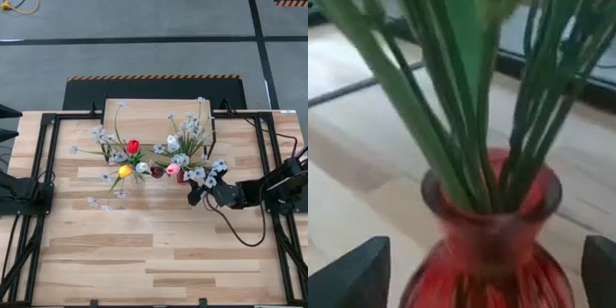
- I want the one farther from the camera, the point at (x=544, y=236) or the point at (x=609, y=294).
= point at (x=544, y=236)
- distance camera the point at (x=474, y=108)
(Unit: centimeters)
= 10.2
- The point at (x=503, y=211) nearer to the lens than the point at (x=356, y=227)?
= yep
